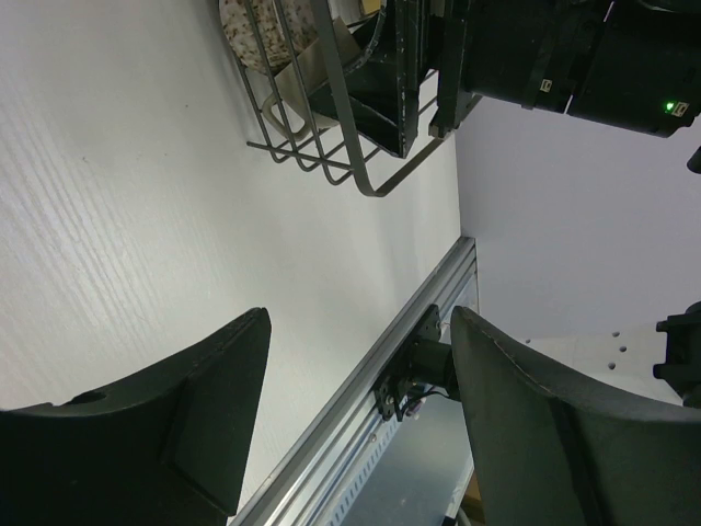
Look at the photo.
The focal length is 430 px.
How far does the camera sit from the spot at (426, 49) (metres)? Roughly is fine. 0.20 metres.
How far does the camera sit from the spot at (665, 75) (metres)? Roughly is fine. 0.18 metres.
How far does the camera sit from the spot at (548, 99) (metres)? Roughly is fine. 0.21 metres.
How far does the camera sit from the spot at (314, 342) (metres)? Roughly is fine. 0.44 metres.
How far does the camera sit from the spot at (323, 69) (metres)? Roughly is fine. 0.27 metres.
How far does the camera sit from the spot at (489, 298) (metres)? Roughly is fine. 0.89 metres.
